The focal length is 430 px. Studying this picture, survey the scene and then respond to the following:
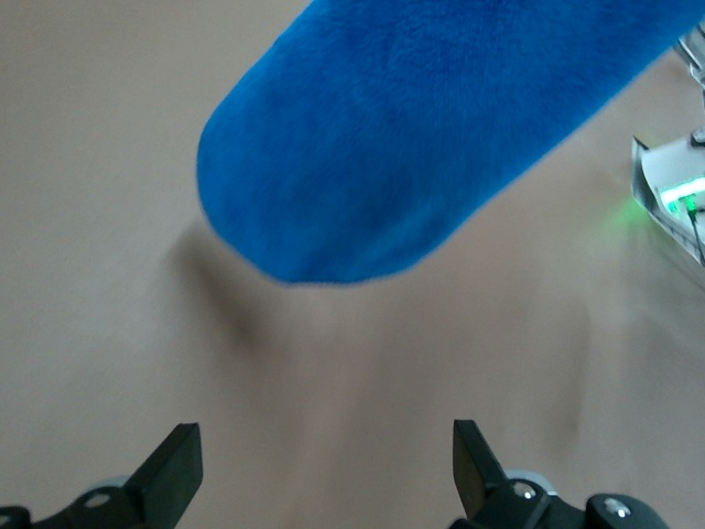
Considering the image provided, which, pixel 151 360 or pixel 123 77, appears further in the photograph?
pixel 123 77

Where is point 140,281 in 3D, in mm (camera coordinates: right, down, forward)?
(-174, 10, 344)

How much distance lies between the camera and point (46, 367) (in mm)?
296

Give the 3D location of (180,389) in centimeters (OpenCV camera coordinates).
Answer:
(-13.7, 9.4, 33.1)

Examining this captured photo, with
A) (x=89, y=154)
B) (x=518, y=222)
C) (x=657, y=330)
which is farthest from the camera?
(x=657, y=330)

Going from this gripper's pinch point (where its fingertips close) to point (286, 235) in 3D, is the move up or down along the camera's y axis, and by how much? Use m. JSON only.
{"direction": "up", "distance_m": 0.083}

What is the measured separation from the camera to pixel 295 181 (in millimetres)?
245

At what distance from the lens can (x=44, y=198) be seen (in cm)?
33.0

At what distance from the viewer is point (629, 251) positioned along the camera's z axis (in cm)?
73.3

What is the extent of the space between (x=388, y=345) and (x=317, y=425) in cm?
10.9

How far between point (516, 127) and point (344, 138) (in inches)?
3.38

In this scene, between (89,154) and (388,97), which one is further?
(89,154)

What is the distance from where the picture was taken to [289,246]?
27.0 cm

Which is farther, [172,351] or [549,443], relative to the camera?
[549,443]

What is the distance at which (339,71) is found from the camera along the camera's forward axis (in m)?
0.211

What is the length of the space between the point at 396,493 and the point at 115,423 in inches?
9.58

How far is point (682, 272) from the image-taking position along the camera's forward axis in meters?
0.802

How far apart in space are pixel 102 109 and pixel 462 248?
1.340 feet

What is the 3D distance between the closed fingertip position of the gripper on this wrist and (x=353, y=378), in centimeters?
24.3

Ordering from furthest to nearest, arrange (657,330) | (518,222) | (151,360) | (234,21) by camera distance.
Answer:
(657,330)
(518,222)
(234,21)
(151,360)

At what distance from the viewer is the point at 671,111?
1076 mm

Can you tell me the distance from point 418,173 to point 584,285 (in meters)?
0.517

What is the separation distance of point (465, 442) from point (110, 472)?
10.76 inches

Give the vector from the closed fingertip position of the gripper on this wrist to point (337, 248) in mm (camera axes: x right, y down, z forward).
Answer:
(-1, -75, 97)

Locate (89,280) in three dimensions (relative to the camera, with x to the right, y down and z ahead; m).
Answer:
(-0.205, 0.009, 0.327)

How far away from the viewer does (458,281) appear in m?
0.514

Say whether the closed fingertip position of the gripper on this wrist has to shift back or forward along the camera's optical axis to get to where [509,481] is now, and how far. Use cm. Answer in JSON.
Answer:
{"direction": "back", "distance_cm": 5.4}
